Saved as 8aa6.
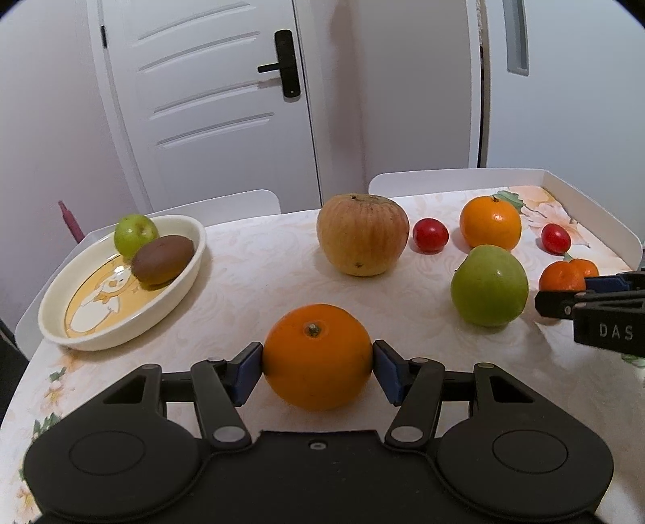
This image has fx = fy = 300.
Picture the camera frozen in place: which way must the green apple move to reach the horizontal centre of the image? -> left
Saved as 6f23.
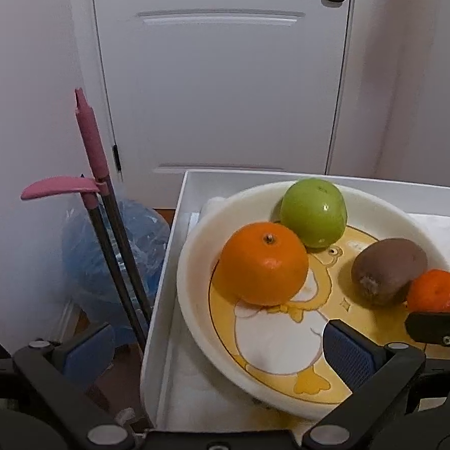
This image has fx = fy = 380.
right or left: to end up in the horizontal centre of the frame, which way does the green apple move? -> left
